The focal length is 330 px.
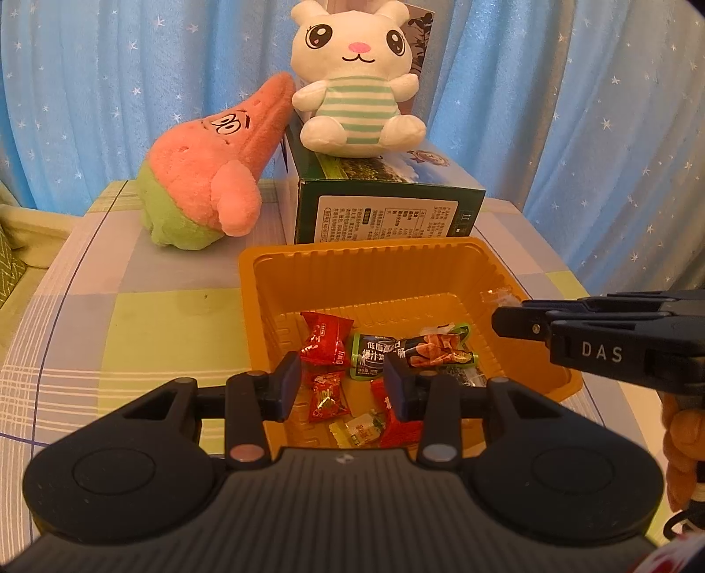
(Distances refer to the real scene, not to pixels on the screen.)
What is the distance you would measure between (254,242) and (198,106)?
0.378 m

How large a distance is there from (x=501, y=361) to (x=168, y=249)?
0.400 m

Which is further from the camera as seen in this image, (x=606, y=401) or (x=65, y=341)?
(x=606, y=401)

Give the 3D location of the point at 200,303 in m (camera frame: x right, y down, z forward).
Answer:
(-0.145, 0.025, 0.311)

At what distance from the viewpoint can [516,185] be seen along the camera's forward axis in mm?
601

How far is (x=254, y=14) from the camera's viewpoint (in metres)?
0.441

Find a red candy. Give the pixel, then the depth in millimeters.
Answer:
[326,399], 241 millimeters

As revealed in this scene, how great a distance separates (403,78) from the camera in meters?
0.270

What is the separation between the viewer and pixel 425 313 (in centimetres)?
35.2

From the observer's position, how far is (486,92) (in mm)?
548

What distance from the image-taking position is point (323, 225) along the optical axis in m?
0.306

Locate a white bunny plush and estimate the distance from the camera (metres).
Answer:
(353, 83), 0.259 metres

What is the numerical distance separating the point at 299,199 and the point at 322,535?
10.64 inches

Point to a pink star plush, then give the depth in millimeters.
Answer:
(212, 176), 308 millimeters

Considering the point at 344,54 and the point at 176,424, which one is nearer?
the point at 176,424

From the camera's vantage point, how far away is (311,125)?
0.834ft

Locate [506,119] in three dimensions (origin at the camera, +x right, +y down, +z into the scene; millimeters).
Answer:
(327, -322, 548)

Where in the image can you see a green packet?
(410, 353)

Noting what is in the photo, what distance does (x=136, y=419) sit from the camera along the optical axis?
68mm

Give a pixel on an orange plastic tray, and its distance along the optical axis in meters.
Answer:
[375, 269], 0.328 meters

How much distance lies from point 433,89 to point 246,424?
56.8cm

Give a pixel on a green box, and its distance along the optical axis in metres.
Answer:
(388, 211), 0.315 metres

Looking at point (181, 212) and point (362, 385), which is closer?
point (362, 385)
